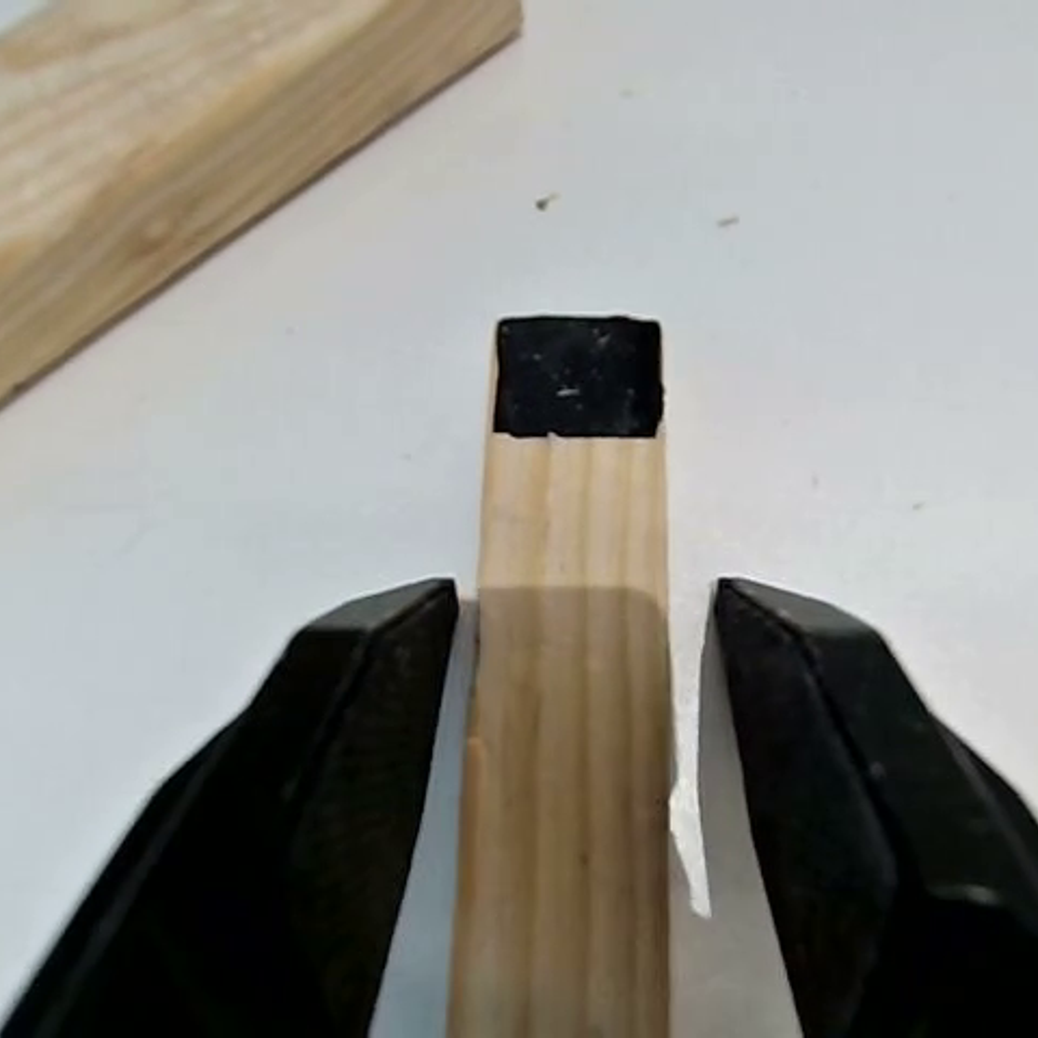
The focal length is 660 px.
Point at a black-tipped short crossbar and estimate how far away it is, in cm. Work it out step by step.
Position in the image: (574, 498)
Endpoints: (475, 676), (669, 680)
Span in pixels = sqrt((669 - 475)**2 + (680 - 676)**2) = 194 px
True span ~ 2.7 cm
Distance from the camera = focal length * true span / span in pixels = 660 * 2.7 / 194 = 9.2 cm
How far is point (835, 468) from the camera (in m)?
0.098
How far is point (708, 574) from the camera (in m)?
0.096
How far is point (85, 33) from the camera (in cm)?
9.6
